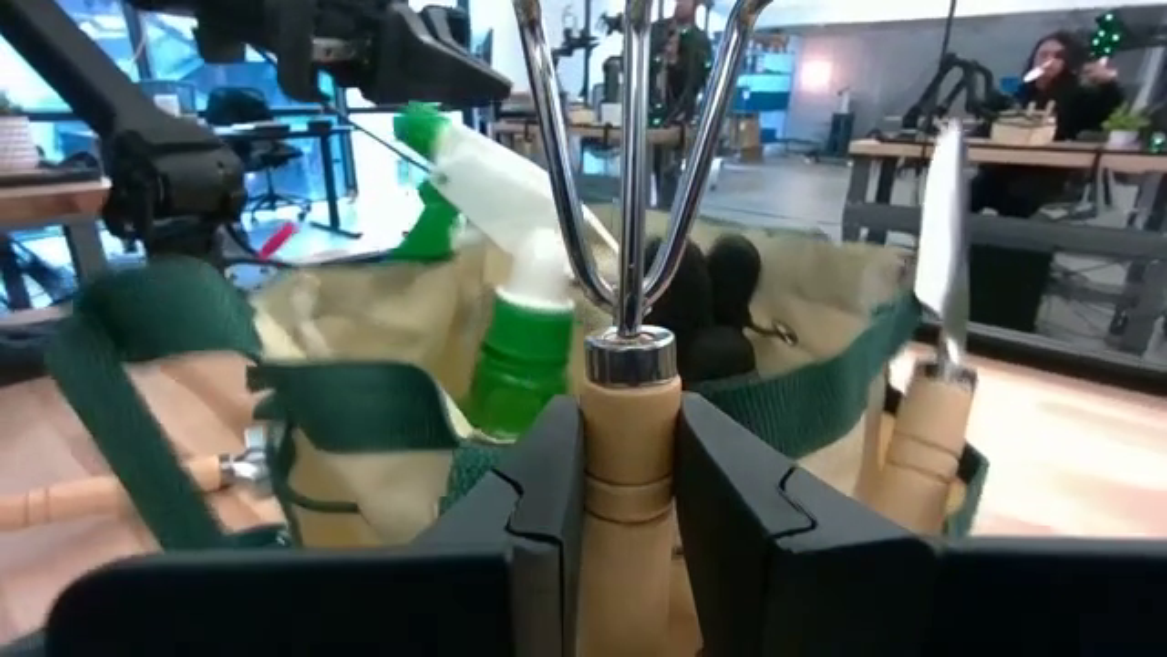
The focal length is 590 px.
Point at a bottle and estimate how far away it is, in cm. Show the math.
Location: (520, 371)
Edges: (490, 325), (569, 348)
Size in the image = √((569 - 490)² + (348 - 325)²) = 82 px
Physical size ≈ 2.7 cm
Distance from the camera = focal length × physical size / size in the image = 590 × 2.7 / 82 = 19.4 cm
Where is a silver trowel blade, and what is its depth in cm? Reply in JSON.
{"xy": [945, 199], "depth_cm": 15.4}
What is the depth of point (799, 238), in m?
0.197
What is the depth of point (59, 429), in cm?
35.4
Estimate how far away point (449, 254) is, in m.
0.195
